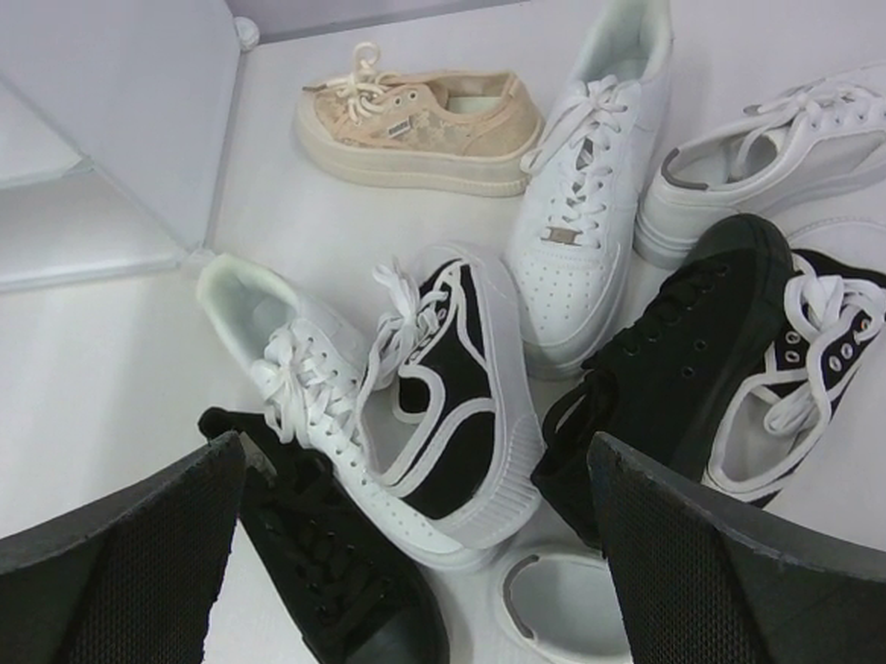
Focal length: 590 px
Operator: Which of the black shoe located at (363,608) or the beige shoe located at (444,129) survives longer if the picture is cropped upward from its bottom?
Robot: the beige shoe
Operator: A stop to keep the white shoe located at (569,249) from being shoved away by the gripper should go on which side of the white shoe located at (569,249), left or right, in the camera's view?
Robot: right
Operator: To help a person at the camera spot the white shoe located at (569,249), should I tell them it's left or right of the black shoe located at (363,608)?
Robot: right
